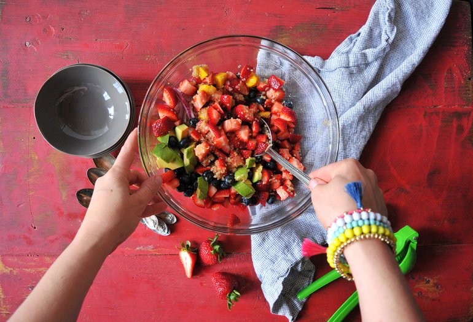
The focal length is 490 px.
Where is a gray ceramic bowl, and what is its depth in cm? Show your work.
Pixel: (85, 110)
Endpoints: (34, 104), (134, 116)
Span in pixels = sqrt((134 - 34)^2 + (116 - 104)^2) = 101 px
Real span ≈ 14.0 cm
Distance from the camera = focal length * real span / span in pixels = 490 * 14.0 / 101 = 67.9 cm
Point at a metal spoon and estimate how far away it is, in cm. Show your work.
Pixel: (283, 160)
Endpoints: (261, 119), (306, 185)
Span in pixels = sqrt((306 - 261)^2 + (185 - 119)^2) = 80 px
Real span ≈ 10.2 cm
Distance from the camera = focal length * real span / span in pixels = 490 * 10.2 / 80 = 62.5 cm
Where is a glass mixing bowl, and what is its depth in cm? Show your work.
Pixel: (297, 92)
Endpoints: (239, 234), (258, 37)
Span in pixels = sqrt((258 - 239)^2 + (234 - 37)^2) = 198 px
Real span ≈ 27.2 cm
Distance from the camera = focal length * real span / span in pixels = 490 * 27.2 / 198 = 67.3 cm
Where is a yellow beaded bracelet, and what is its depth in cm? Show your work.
Pixel: (344, 245)
Endpoints: (330, 265), (393, 235)
Span in pixels = sqrt((393 - 330)^2 + (265 - 235)^2) = 70 px
Real span ≈ 7.4 cm
Distance from the camera = focal length * real span / span in pixels = 490 * 7.4 / 70 = 51.8 cm
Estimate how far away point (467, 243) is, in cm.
71.4
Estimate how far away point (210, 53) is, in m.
0.68
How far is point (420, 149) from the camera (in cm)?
71.8
